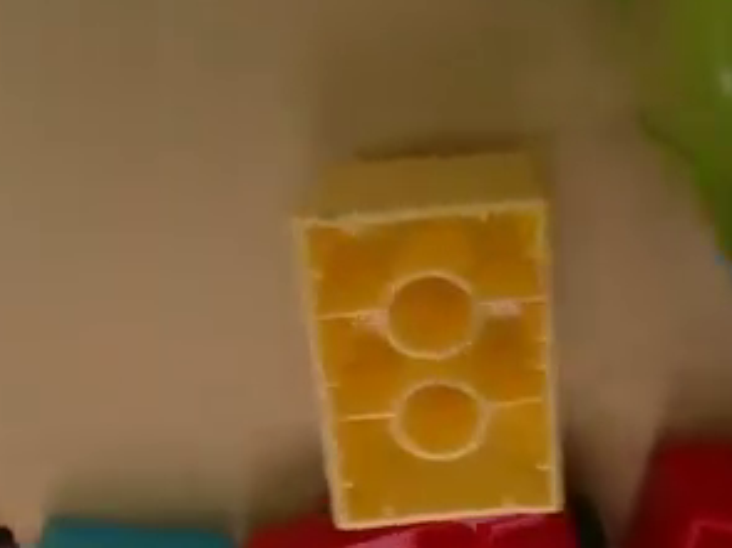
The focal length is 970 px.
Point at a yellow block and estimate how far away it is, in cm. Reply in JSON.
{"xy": [432, 340], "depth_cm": 13.1}
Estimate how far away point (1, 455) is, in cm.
16.0
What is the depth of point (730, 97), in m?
0.080
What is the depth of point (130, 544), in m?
0.162
